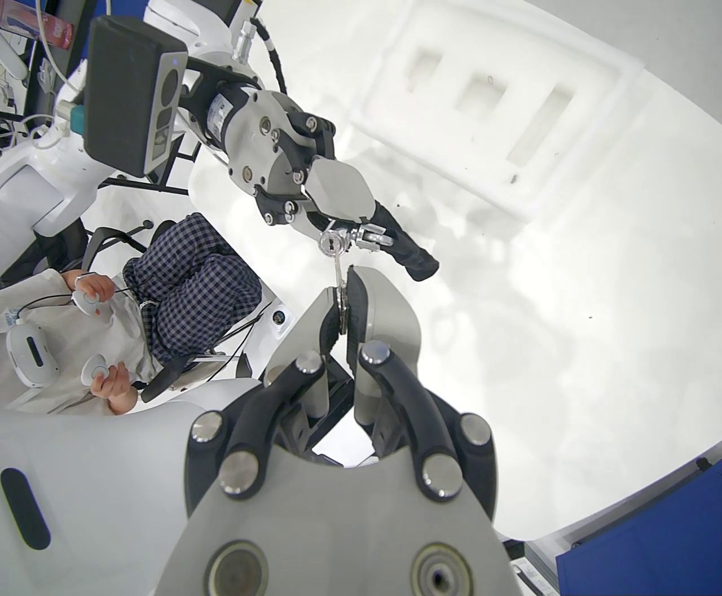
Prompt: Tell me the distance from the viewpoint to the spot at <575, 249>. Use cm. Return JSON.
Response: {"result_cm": 33.7}

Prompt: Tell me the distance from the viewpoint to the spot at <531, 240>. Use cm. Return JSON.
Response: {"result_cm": 35.8}

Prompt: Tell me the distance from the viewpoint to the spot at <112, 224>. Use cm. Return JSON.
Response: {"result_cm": 188.6}

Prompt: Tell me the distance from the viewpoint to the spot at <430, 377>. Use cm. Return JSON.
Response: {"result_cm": 44.6}

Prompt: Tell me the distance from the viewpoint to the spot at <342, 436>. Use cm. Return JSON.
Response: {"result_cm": 82.8}

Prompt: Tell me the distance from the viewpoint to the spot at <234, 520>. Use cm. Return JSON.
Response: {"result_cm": 5.0}

